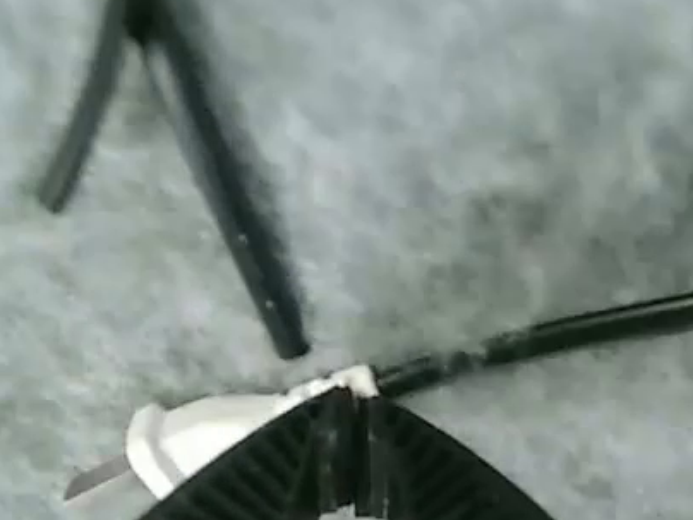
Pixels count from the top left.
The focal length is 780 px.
Operator: Compute the depth of the white two-prong plug near (201, 431) in camera coordinates. Use cm. Round it.
Robot: 13
Operator: Compute the depth of the point at (405, 67) in camera coordinates. Use cm. Round it.
Robot: 10
Operator: Compute the depth of the point at (192, 163) in camera coordinates. Use cm. Round it.
Robot: 11
Operator: Compute the depth of the point at (451, 78) in camera coordinates. Use cm. Round it.
Robot: 10
Operator: Compute the depth of the point at (79, 206) in camera coordinates. Use cm. Round it.
Robot: 11
Operator: Compute the depth of the point at (299, 433) in camera coordinates. Use cm. Round it.
Robot: 11
Operator: Report the depth value at the point at (462, 59). Use cm. Round it.
Robot: 9
